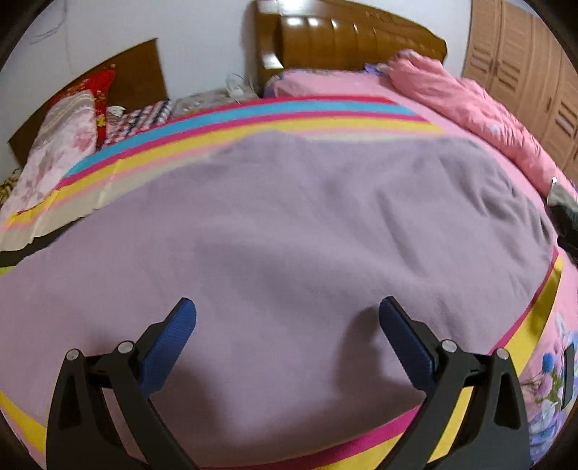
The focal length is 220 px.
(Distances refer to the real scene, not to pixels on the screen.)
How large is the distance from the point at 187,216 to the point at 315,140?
6.74 inches

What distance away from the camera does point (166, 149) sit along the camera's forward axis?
27.0 cm

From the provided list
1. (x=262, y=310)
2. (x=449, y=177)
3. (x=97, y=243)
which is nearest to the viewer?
(x=262, y=310)

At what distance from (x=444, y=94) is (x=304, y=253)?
3.519 feet

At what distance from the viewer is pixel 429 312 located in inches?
4.31

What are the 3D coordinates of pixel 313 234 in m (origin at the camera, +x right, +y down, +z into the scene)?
(0.018, -0.002, 0.148)

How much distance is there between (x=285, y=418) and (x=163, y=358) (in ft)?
0.215

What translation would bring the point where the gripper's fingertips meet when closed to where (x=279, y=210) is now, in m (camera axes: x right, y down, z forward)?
(-0.005, -0.055, 0.036)

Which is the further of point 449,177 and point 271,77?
point 271,77

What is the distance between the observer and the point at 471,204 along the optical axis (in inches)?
7.14

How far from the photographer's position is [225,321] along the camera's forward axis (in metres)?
0.116

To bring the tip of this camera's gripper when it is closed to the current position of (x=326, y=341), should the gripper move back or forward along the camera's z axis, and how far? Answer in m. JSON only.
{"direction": "back", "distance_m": 0.023}

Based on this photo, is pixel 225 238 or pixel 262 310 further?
pixel 225 238

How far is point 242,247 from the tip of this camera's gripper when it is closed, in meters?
0.041

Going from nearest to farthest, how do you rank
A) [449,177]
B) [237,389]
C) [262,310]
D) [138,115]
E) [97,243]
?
[237,389], [262,310], [97,243], [449,177], [138,115]

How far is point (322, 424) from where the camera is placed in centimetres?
8.0

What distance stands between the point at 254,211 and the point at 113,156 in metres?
0.325

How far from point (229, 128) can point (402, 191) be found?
254 millimetres

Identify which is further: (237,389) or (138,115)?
(138,115)

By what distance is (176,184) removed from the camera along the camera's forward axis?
0.623ft

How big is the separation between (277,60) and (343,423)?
148.9 centimetres

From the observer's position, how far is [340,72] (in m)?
1.059

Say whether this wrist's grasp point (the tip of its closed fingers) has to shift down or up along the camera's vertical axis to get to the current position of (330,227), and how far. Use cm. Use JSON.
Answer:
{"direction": "up", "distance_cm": 4.1}

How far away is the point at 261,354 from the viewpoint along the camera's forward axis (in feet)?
0.344

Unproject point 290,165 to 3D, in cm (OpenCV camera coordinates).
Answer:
(0.4, -7.1, 21.3)

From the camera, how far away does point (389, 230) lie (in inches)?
6.08

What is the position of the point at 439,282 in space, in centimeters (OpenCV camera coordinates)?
(10.1, 3.0, 12.1)
